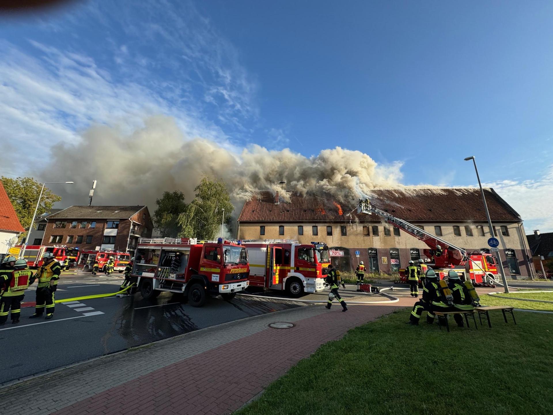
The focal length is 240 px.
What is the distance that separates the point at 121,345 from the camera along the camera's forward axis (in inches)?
207

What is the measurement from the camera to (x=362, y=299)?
11.1 m

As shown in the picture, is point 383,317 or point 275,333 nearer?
point 275,333

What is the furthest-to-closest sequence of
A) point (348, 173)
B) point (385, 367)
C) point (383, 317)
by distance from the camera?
point (348, 173) → point (383, 317) → point (385, 367)

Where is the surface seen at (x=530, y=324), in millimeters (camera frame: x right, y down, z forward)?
(5801, 2669, 5500)

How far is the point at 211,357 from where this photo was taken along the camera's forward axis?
4.43m

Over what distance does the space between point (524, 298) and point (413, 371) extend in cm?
1057

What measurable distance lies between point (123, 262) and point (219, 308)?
22130 mm

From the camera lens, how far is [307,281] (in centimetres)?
1147

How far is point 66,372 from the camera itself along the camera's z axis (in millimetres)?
3982

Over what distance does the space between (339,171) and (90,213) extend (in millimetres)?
39925

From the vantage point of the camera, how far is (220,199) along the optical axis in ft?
102

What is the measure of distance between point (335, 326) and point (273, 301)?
500 centimetres

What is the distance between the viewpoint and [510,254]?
26.0 meters

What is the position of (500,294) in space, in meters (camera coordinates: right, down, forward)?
(10.63, 4.12, 11.41)

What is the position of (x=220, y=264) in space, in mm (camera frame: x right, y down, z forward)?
(-2116, 2149, 9141)

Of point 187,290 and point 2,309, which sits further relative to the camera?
point 187,290

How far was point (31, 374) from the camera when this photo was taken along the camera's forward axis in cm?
393

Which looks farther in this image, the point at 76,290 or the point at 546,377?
the point at 76,290

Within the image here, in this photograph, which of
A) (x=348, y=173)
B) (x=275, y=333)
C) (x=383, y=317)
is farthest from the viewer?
(x=348, y=173)

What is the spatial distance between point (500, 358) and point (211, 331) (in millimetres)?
5801

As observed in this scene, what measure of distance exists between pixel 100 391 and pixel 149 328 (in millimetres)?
3491

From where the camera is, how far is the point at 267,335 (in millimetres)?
5660
